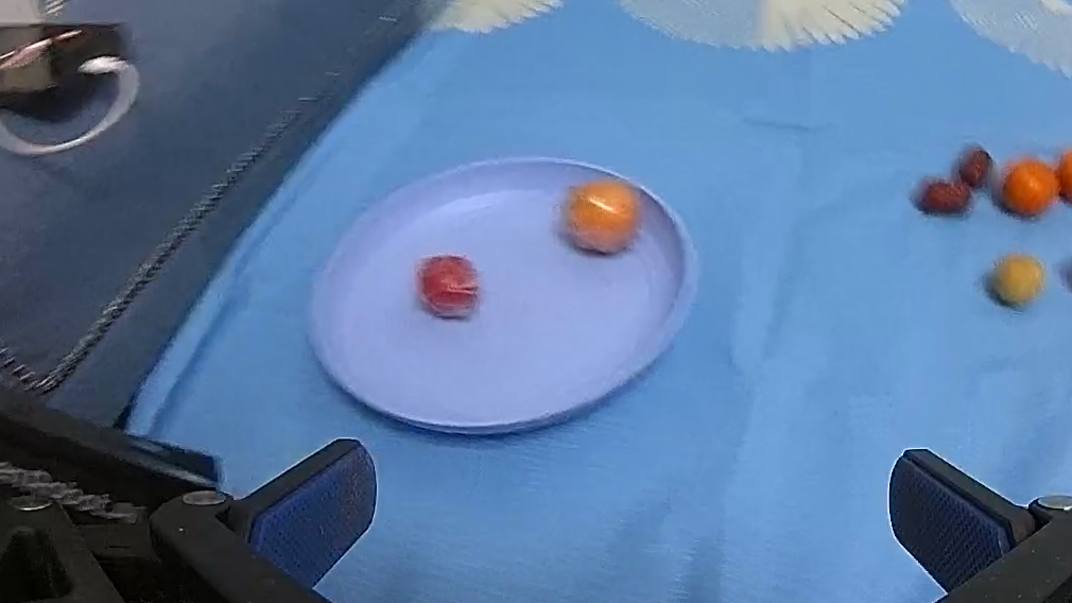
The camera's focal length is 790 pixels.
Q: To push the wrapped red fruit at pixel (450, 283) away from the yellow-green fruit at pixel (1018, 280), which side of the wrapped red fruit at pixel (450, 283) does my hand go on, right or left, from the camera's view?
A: Right
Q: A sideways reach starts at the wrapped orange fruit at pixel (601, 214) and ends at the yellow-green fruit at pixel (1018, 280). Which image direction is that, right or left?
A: Right
